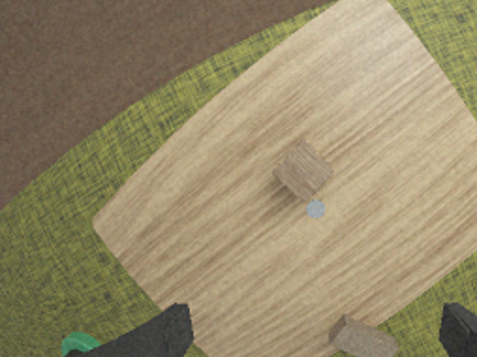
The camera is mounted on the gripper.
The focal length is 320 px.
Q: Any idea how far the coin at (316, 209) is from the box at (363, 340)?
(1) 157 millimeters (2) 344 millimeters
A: (1)
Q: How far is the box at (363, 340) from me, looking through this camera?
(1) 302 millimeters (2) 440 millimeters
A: (1)
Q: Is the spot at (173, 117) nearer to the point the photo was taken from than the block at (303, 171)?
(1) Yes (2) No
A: (2)
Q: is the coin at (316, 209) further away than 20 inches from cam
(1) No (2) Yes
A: (1)
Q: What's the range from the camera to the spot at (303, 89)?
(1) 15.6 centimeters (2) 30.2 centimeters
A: (2)
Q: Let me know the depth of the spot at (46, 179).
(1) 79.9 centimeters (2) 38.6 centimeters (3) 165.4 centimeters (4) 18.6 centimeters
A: (2)
